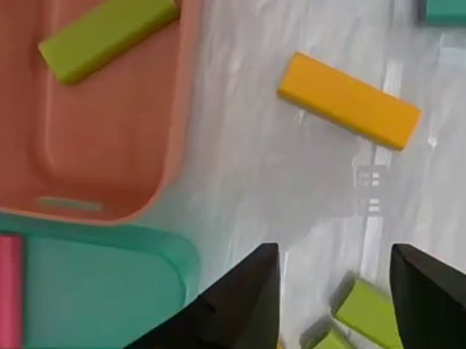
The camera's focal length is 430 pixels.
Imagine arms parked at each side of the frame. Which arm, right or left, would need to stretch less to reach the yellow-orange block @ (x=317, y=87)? right
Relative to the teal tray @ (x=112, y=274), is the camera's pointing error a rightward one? yes
